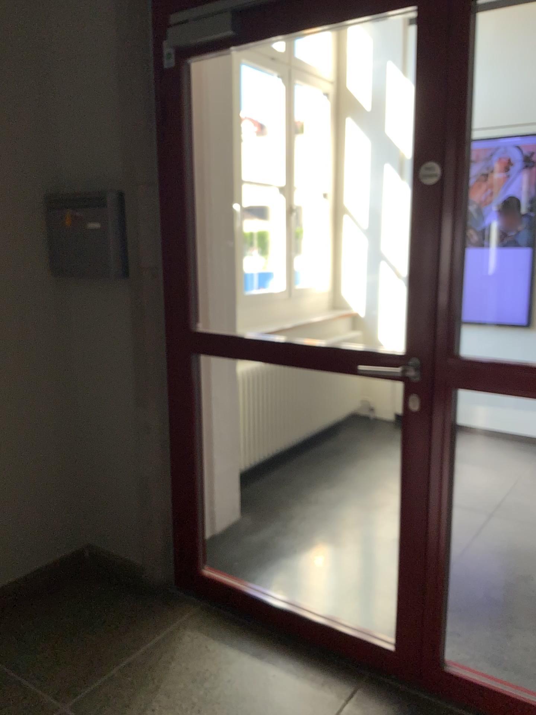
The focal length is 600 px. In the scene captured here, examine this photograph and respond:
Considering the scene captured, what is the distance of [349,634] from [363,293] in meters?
3.11

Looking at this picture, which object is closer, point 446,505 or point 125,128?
point 446,505

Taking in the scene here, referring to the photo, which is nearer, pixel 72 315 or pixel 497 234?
pixel 72 315

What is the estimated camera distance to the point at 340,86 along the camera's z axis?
4.58 m

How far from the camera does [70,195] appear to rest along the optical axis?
2.36m

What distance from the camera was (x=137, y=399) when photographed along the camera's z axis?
7.95ft

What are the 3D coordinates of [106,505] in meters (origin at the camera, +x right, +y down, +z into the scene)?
(-0.73, 0.67, 2.69)

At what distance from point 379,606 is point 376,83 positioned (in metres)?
3.64

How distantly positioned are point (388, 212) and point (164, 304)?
273cm

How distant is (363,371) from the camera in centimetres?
189

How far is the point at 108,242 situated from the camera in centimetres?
227

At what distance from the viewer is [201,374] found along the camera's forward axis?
2.68 m

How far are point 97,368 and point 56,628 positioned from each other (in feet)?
3.34

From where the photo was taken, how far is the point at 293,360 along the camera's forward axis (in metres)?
2.02

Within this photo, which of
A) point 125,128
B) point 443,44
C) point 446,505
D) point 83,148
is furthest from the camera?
point 83,148

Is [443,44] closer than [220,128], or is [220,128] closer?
[443,44]

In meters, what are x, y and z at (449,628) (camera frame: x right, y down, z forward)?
(0.68, 1.03, 2.28)

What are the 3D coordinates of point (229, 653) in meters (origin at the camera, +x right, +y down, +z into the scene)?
(-0.14, 1.05, 2.12)

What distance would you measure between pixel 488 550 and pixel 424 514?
121 centimetres

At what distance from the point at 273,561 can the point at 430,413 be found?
1.30 m

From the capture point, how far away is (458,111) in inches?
64.1

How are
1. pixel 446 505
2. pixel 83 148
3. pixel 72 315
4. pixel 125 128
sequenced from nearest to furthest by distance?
pixel 446 505 < pixel 125 128 < pixel 83 148 < pixel 72 315

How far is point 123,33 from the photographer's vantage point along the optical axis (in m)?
2.15
